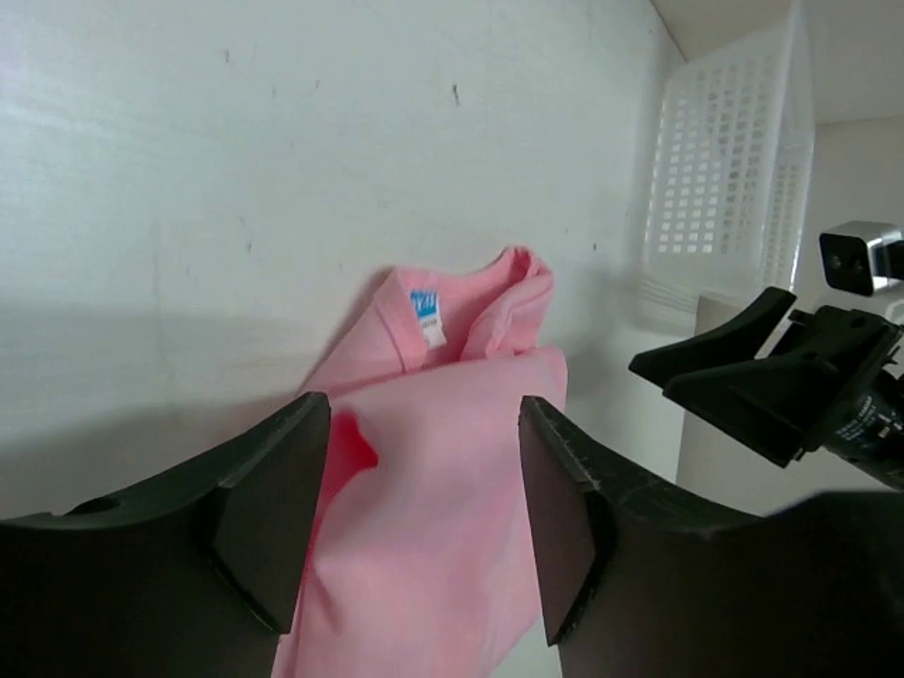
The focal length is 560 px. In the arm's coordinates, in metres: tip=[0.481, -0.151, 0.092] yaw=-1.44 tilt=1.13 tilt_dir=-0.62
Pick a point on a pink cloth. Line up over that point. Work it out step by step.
Pink cloth: at (424, 495)
Where the gripper would land: (240, 371)
Error right in the image ≈ 0.057 m
Error up in the image ≈ -0.057 m
Image right, in the arm's axes = (cos(yaw), sin(yaw)) = (cos(-1.44), sin(-1.44)) = (0.130, -0.991)
Image up, in the arm's axes = (-sin(yaw), cos(yaw)) = (0.991, 0.130)
Move = error right · image right + error up · image up = 0.057 · (0.130, -0.991) + (-0.057) · (0.991, 0.130) = (-0.049, -0.064) m
Target = tip + move = (0.481, -0.151) + (-0.049, -0.064) = (0.432, -0.215) m
Distance to move = √((-0.049)² + (-0.064)²) = 0.081 m
Already lined up (within 0.02 m)? 0.081 ≥ 0.02, so no
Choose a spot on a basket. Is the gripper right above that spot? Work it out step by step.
Basket: at (721, 156)
Where the gripper would land: (240, 371)
Error right in the image ≈ 0.413 m
Error up in the image ≈ 0.122 m
Image right, in the arm's axes = (cos(yaw), sin(yaw)) = (cos(-1.44), sin(-1.44)) = (0.130, -0.991)
Image up, in the arm's axes = (-sin(yaw), cos(yaw)) = (0.991, 0.130)
Move = error right · image right + error up · image up = 0.413 · (0.130, -0.991) + 0.122 · (0.991, 0.130) = (0.175, -0.393) m
Target = tip + move = (0.481, -0.151) + (0.175, -0.393) = (0.656, -0.544) m
Distance to move = √(0.175² + (-0.393)²) = 0.430 m
Lined up (within 0.02 m)? 0.430 ≥ 0.02, so no
